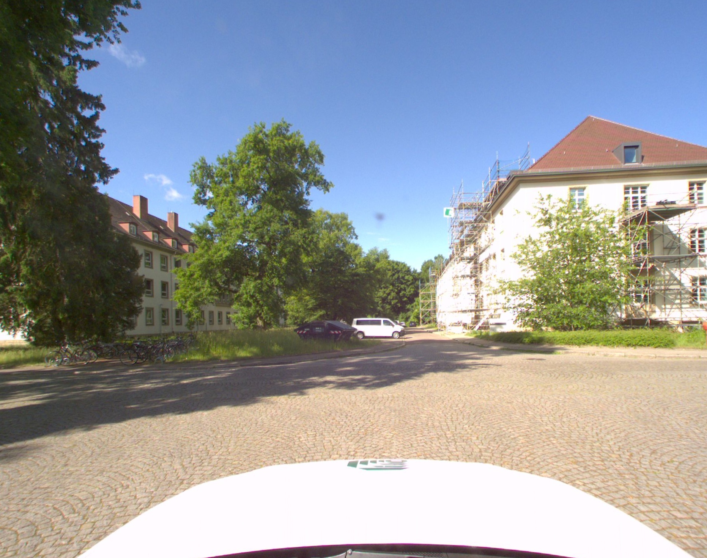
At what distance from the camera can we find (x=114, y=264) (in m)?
27.9

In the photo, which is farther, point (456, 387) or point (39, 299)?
point (39, 299)

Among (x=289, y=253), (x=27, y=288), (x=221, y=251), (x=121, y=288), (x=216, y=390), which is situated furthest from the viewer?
(x=289, y=253)

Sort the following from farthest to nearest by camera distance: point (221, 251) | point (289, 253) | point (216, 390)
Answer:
point (289, 253)
point (221, 251)
point (216, 390)

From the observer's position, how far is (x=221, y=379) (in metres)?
10.4

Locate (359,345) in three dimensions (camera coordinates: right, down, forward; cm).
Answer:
(44, 404, 2206)

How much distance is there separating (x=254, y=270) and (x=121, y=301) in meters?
17.0

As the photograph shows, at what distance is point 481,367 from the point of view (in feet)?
35.6

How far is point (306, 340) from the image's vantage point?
70.9 feet

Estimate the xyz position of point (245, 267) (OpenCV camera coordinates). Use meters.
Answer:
(-10.72, -1.04, 37.99)

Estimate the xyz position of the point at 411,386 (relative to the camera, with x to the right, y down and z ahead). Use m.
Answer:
(1.37, 2.45, 8.24)

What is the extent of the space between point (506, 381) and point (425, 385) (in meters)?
2.04

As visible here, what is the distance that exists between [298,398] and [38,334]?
24.7m

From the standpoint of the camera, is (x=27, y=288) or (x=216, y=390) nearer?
(x=216, y=390)

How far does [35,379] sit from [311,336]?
41.9ft

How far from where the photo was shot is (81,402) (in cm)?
797

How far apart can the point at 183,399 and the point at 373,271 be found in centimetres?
5813

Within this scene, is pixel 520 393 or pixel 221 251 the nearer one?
pixel 520 393

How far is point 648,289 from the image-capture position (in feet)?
82.3

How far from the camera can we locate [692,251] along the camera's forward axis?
25.8 m

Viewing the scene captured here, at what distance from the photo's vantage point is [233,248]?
35945 mm

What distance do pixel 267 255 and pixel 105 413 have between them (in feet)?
95.8

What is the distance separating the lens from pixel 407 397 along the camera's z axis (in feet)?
22.7
